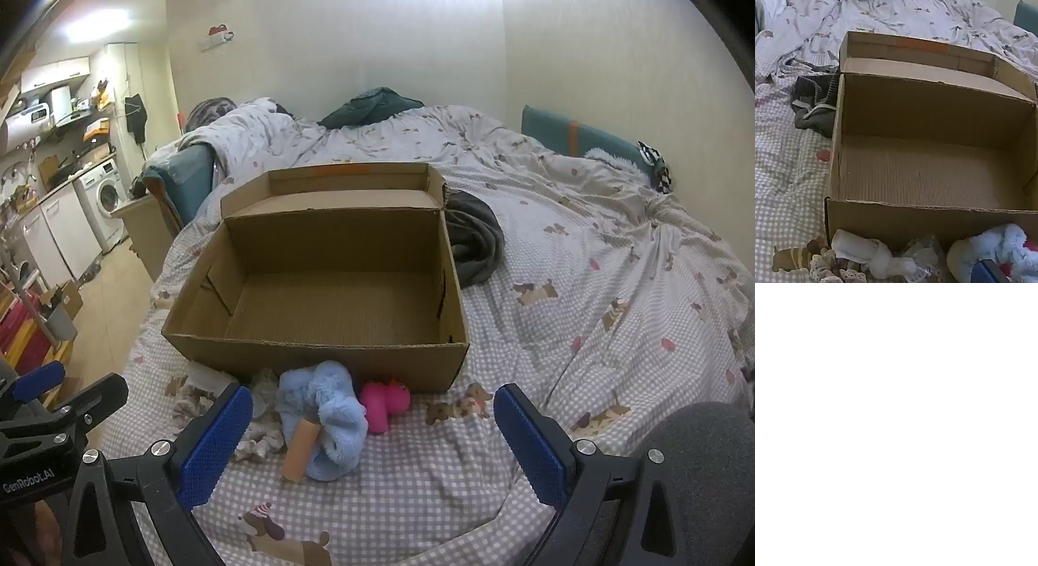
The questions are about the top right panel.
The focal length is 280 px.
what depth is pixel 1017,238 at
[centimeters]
23.2

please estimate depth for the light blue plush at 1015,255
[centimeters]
22.3

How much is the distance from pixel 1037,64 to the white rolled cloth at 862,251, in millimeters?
1044

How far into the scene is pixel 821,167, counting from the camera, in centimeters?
37.2

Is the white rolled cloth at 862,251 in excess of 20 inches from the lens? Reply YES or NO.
NO

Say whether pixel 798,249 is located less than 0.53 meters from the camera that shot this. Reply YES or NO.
YES

